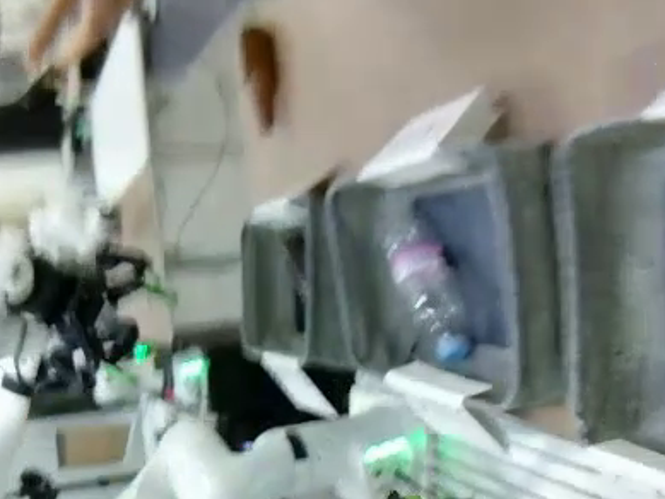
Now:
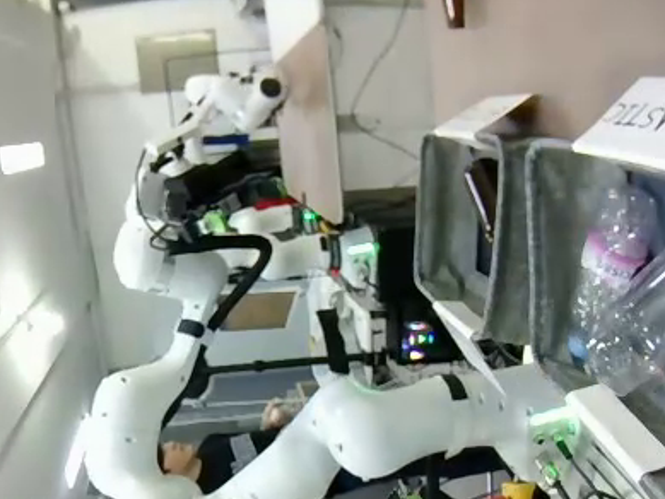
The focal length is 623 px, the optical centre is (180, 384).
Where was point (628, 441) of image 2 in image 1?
[445, 383]
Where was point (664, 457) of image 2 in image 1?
[478, 387]
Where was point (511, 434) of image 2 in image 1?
[349, 475]
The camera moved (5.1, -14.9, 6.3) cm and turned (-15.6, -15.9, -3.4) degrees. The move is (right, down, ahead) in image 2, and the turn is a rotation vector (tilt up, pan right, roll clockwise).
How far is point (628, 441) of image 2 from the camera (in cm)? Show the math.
In image 1: (445, 383)
Lens distortion: too large to triangulate
Depth ~ 34.2 cm
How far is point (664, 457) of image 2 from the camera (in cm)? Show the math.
In image 1: (478, 387)
Lens distortion: too large to triangulate
Depth ~ 31.5 cm
